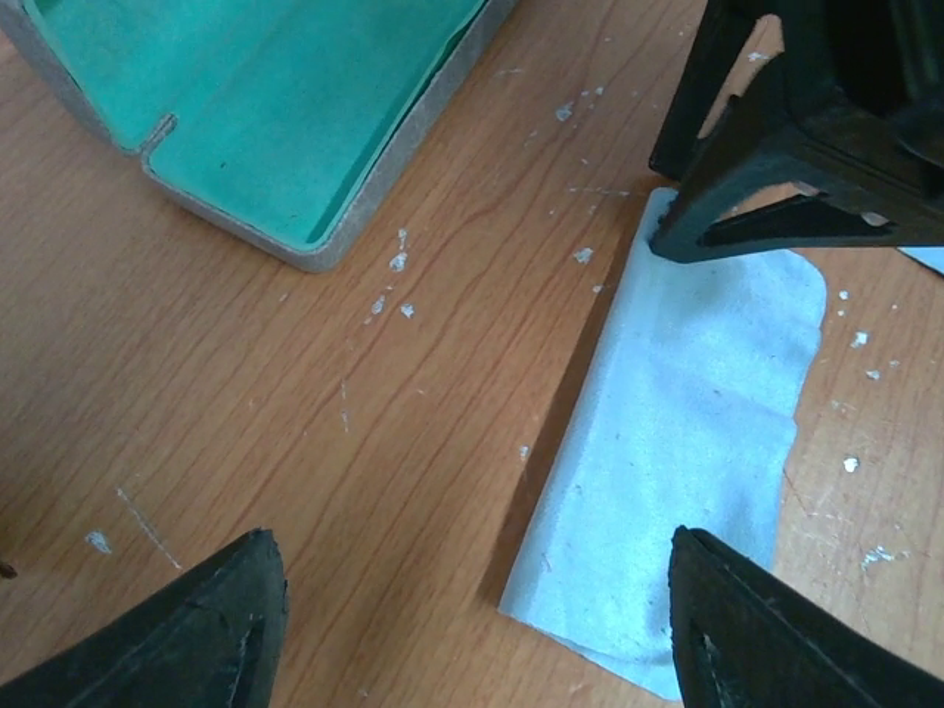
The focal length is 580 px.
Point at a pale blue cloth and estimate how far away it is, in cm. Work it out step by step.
Pixel: (693, 443)
Endpoints: (573, 409), (782, 485)
Size in the image = √((782 − 573)² + (485 − 409)²) = 222 px
Actual size ≈ 6.5 cm
Distance from the camera = focal length × actual size ÷ size in the image = 580 × 6.5 ÷ 222 = 17.0 cm
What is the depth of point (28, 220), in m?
0.183
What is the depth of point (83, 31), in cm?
13.6
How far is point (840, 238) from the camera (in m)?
0.145
